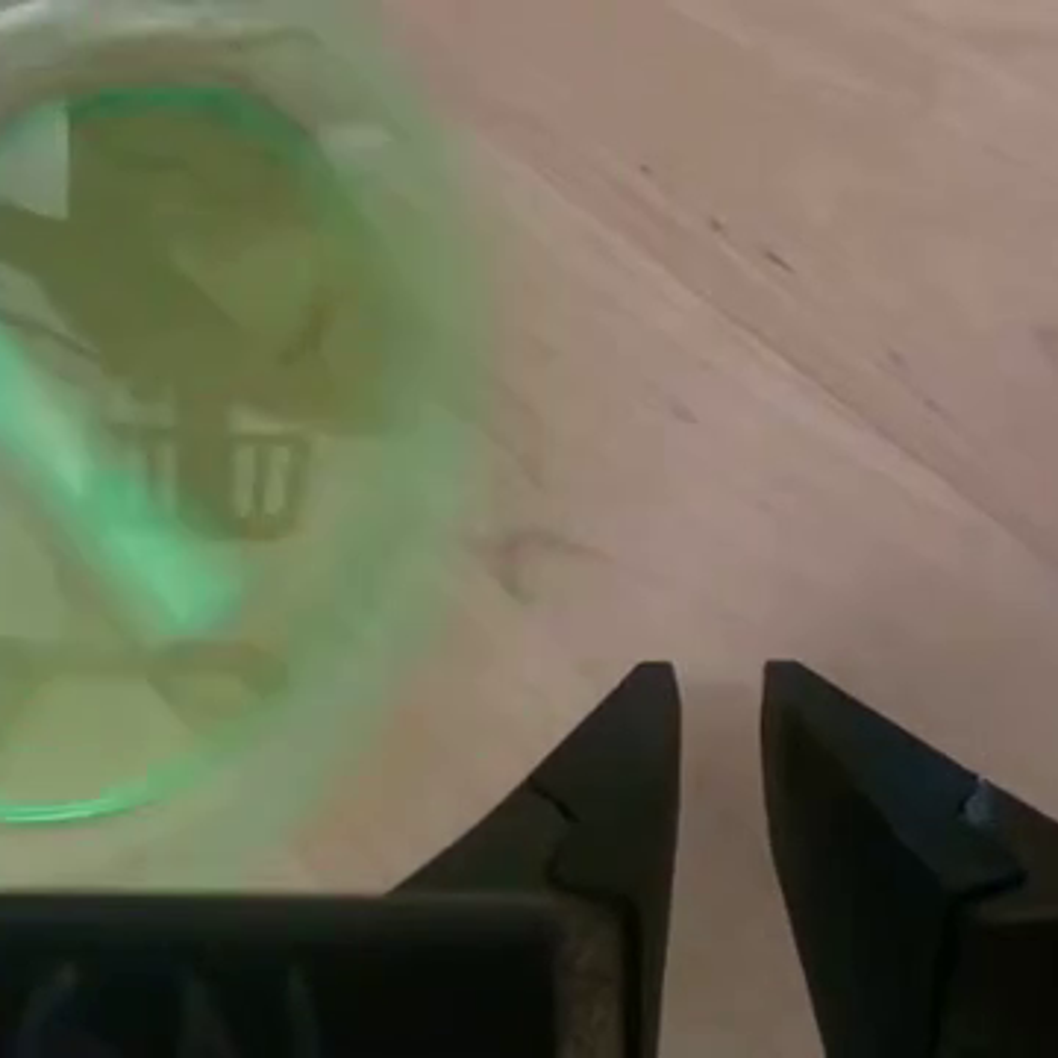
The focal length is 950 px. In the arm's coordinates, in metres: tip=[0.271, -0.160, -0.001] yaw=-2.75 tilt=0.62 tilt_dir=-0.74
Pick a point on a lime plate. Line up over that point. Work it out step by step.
Lime plate: pixel (86, 504)
Spot straight below the gripper: (728, 696)
Gap right in the picture ≈ -0.104 m
Gap up in the picture ≈ 0.031 m
Picture right, in the arm's axes = (cos(yaw), sin(yaw)) = (cos(-2.75), sin(-2.75)) = (-0.924, -0.382)
Picture up, in the arm's axes = (-sin(yaw), cos(yaw)) = (0.382, -0.924)
Move = gap right × picture right + gap up × picture up = -0.104 × (-0.924, -0.382) + 0.031 × (0.382, -0.924) = (0.108, 0.011) m
Goal = tip + move = (0.271, -0.160) + (0.108, 0.011) = (0.379, -0.149) m
Distance to move = √(0.108² + 0.011²) = 0.109 m
Lined up before the move (within 0.02 m)? 0.109 ≥ 0.02, so no
